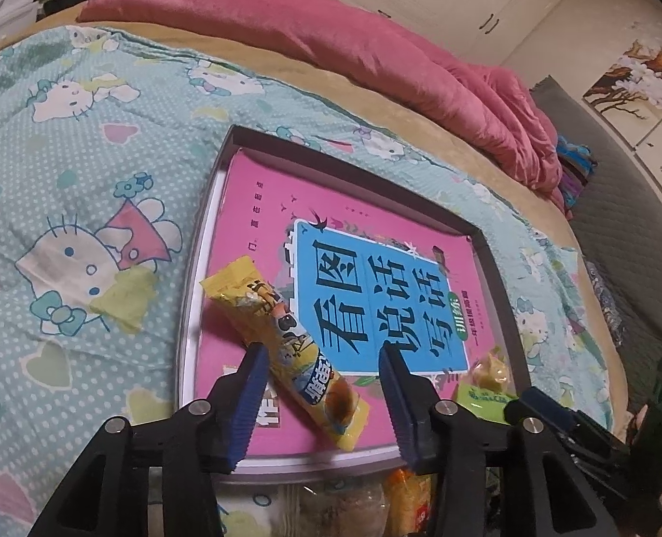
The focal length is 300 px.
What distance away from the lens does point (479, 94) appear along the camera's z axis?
30.53 inches

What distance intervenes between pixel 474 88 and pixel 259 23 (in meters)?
0.771

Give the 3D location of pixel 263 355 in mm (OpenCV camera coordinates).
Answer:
(-26, 34, 111)

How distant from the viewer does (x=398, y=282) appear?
9.64 inches

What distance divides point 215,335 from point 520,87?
3.899ft

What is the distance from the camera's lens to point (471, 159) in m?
0.575

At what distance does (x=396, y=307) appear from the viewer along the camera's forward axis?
228 millimetres

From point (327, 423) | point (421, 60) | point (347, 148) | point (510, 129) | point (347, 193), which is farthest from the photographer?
point (510, 129)

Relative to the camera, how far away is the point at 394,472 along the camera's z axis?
0.134 metres

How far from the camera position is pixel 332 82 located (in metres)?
0.413

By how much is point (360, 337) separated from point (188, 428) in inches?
5.74

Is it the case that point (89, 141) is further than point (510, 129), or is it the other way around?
point (510, 129)

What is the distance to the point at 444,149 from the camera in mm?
499

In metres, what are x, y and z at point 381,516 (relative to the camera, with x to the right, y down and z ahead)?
(0.027, 0.131, 0.115)

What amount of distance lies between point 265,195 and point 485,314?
0.836ft

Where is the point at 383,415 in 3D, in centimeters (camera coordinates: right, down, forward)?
(3.5, 9.5, 17.5)

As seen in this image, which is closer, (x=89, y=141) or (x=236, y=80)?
(x=89, y=141)

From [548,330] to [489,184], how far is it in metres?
0.333

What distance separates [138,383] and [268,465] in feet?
0.253

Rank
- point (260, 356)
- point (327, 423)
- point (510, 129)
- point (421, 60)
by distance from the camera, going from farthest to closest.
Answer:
point (510, 129), point (421, 60), point (327, 423), point (260, 356)

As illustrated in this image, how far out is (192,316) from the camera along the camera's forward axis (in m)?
0.143

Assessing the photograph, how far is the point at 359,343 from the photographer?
195 millimetres

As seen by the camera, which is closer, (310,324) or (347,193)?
(310,324)
